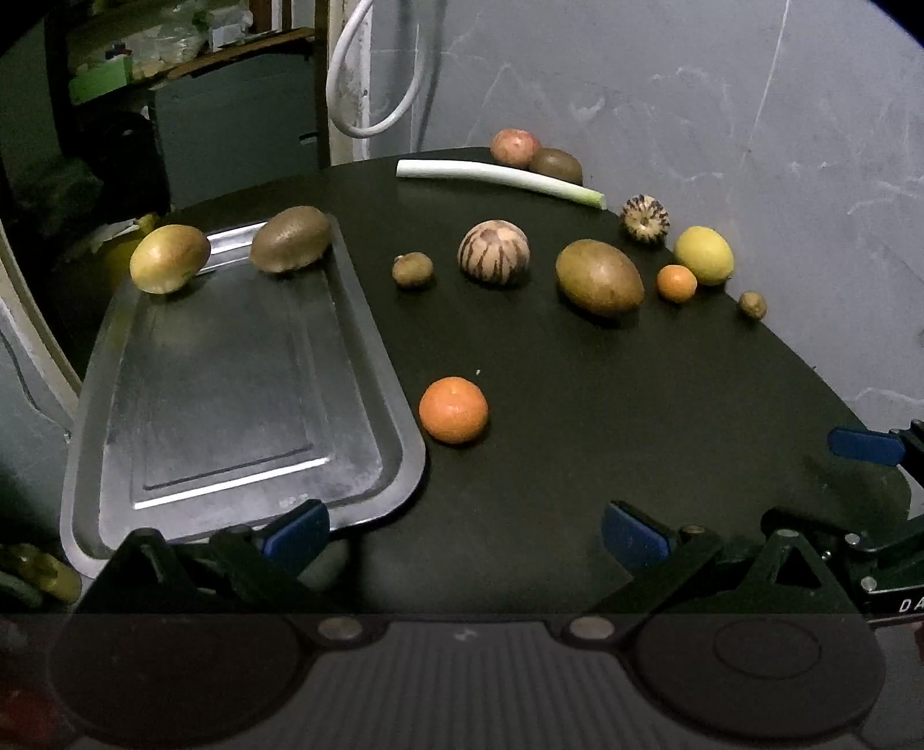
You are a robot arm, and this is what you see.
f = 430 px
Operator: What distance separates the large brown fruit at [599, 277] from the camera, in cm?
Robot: 27.7 cm
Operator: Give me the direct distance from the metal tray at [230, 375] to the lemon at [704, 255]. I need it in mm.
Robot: 401 mm
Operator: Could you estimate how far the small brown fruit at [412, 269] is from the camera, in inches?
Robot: 11.6 in
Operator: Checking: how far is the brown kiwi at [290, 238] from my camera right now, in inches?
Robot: 11.2 in
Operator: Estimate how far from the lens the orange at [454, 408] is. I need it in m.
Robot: 0.209 m
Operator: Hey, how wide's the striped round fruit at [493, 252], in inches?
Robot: 2.1 in
